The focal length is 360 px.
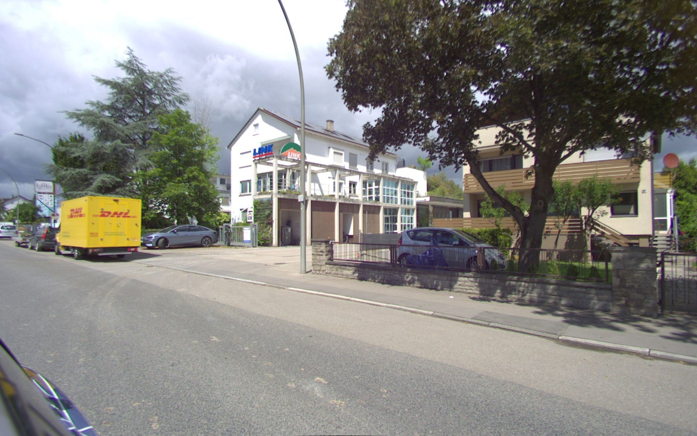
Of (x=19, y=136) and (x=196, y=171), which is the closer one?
(x=196, y=171)

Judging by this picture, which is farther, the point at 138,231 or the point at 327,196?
the point at 327,196

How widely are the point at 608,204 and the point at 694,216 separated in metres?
13.5

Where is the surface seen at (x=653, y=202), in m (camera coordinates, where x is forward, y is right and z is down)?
(17.10, 14.68, -0.63)

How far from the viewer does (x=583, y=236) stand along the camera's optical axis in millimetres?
17492

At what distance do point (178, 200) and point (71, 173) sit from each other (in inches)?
264

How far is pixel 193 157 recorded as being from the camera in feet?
89.2

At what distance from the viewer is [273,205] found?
25.9 meters

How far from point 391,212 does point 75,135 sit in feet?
96.9

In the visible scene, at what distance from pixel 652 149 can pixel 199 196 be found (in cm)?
2670

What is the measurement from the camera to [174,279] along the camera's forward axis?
35.8ft

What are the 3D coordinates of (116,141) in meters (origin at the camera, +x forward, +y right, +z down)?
(26.23, -16.41, -5.29)

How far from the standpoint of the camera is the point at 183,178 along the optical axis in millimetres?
27141

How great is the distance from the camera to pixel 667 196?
837 inches

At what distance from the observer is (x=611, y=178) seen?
16.1 metres

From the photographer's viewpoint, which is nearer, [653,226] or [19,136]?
[653,226]

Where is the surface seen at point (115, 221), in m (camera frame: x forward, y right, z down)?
(16.36, -10.30, 0.20)

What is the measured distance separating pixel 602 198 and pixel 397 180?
79.8 ft

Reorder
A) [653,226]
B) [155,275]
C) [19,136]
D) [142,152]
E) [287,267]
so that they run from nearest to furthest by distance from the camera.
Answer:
[155,275], [287,267], [653,226], [142,152], [19,136]

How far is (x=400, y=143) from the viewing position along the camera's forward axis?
445 inches

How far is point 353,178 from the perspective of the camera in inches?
1462

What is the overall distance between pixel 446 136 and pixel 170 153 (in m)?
23.3

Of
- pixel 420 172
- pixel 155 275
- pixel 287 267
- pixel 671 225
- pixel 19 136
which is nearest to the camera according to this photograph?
pixel 155 275
